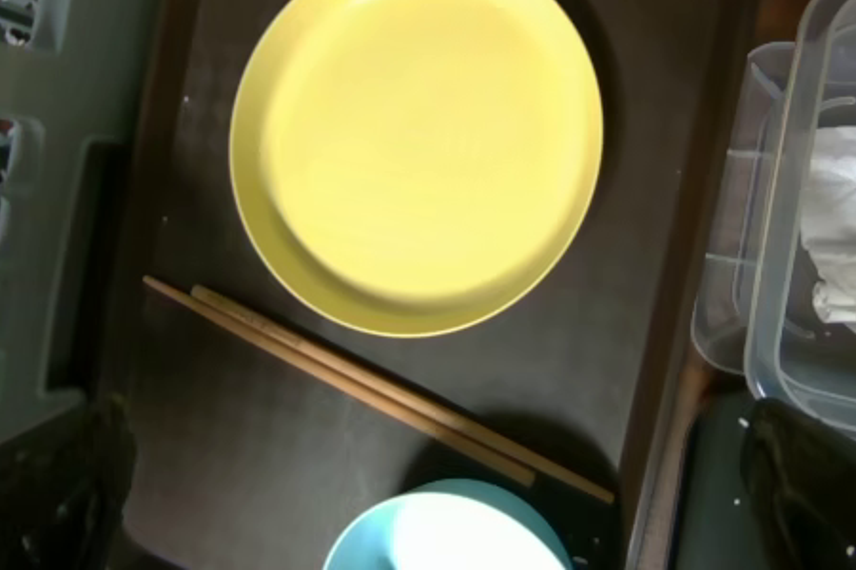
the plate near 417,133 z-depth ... 30.8 cm
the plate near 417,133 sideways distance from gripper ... left: 0.8 cm
